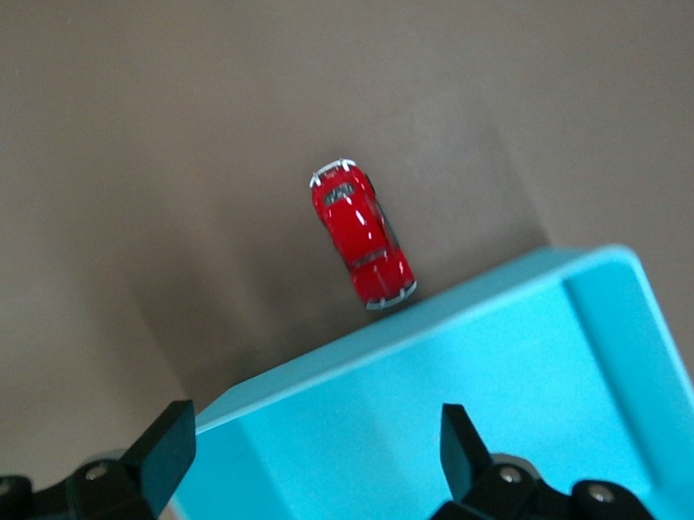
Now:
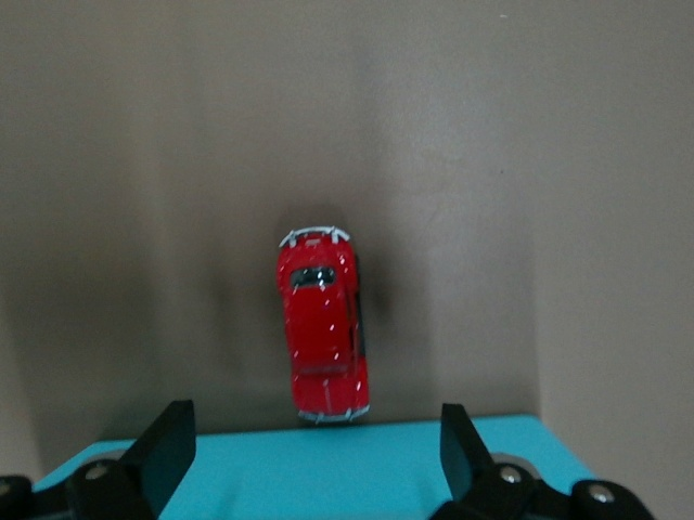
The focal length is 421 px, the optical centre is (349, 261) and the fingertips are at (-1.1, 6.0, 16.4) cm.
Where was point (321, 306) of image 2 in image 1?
[352, 214]
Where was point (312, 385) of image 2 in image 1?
[367, 275]
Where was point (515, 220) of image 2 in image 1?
[471, 104]
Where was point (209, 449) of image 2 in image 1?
[307, 365]
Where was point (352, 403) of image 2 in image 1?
[402, 282]
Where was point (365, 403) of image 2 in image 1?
[412, 279]
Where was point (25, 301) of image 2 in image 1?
[152, 305]
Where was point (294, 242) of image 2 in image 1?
[318, 180]
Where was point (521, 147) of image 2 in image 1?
[455, 51]
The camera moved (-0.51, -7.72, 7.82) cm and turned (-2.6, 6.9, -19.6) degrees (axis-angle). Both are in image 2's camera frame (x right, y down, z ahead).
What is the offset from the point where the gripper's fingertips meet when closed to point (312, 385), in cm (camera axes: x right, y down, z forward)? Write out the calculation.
Match in image 1: (367, 275)
Lens distortion: small
Corrected for the turn = (367, 275) rotated by (2.6, -6.9, 19.6) degrees = (315, 253)
Disparity in y = 253 - 385 = -132 px
Pixels from centre = 253 - 261 = -8 px
Depth = (focal length * move down - pixels from centre * move ahead) / disparity = (421 * (-7.72) - (-8) * 7.82) / (-132) = (-3250.12 - (-62.56)) / (-132) = -3187.56 / (-132) = 24.1 cm
Right of the camera = (x - centre x) * depth / focal length = (312 - 349) * 24.1 / 421 = -2.1 cm
Down from the camera = (y - centre y) * depth / focal length = (385 - 261) * 24.1 / 421 = 7.1 cm
Offset = (right, down, depth) - fingertips = (-2.1, 7.1, 24.1) - (-1.1, 6.0, 16.4) = (-1.0, 1.1, 7.7) cm
Between the fingers? no
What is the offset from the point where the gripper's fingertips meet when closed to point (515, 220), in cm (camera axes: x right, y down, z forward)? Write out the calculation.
Match in image 1: (471, 104)
Lens distortion: small
Corrected for the turn = (471, 104) rotated by (2.6, -6.9, 19.6) degrees = (467, 129)
Disparity in y = 129 - 220 = -91 px
Pixels from centre = 129 - 261 = -132 px
Depth = (focal length * move down - pixels from centre * move ahead) / disparity = (421 * (-7.72) - (-132) * 7.82) / (-91) = (-3250.12 - (-1032.24)) / (-91) = -2217.88 / (-91) = 24.4 cm
Right of the camera = (x - centre x) * depth / focal length = (515 - 349) * 24.4 / 421 = 9.6 cm
Down from the camera = (y - centre y) * depth / focal length = (220 - 261) * 24.4 / 421 = -2.4 cm
Offset = (right, down, depth) - fingertips = (9.6, -2.4, 24.4) - (-1.1, 6.0, 16.4) = (10.7, -8.4, 8.0) cm
Between the fingers? no
